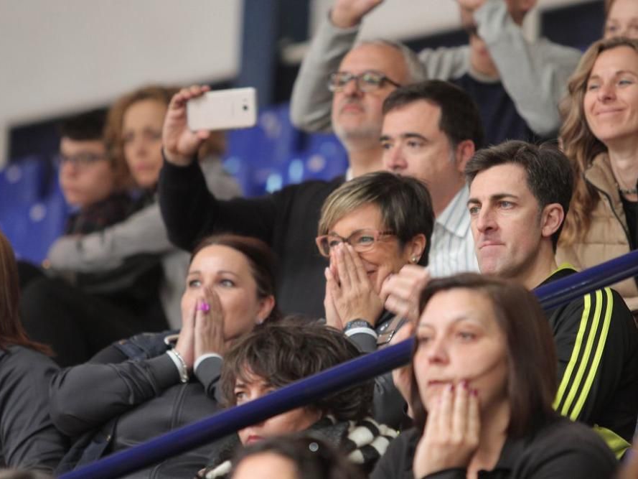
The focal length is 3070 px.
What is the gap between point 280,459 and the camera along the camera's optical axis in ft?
13.8

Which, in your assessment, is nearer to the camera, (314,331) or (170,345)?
(314,331)

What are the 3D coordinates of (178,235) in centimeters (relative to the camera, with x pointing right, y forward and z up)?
(-38, 824, 1)

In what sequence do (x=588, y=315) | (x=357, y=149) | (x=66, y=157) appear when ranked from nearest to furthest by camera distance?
(x=588, y=315), (x=357, y=149), (x=66, y=157)

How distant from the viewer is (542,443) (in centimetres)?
451

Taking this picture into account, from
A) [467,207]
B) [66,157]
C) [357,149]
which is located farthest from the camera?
[66,157]

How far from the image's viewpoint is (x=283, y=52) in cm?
1358

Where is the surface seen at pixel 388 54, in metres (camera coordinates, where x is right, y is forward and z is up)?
(0.20, 8.62, 0.52)

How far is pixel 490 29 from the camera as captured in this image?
8.17 meters

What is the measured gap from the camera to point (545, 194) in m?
6.34

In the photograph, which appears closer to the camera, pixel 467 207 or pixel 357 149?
pixel 467 207

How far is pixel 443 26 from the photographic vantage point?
40.6ft

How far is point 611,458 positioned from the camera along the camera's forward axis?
4491 mm

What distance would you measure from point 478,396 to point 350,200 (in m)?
2.22

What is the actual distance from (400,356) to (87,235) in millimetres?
4824

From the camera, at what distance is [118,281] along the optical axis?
9.40m

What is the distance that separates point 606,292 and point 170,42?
30.2 ft

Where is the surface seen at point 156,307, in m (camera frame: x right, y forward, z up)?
(-0.50, 9.44, -0.21)

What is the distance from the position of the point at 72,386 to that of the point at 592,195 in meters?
1.36

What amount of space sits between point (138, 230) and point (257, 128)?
3.29 meters

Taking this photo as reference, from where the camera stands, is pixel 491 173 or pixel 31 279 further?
pixel 31 279

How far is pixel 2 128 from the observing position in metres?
16.6

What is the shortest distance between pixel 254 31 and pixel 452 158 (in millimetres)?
6118
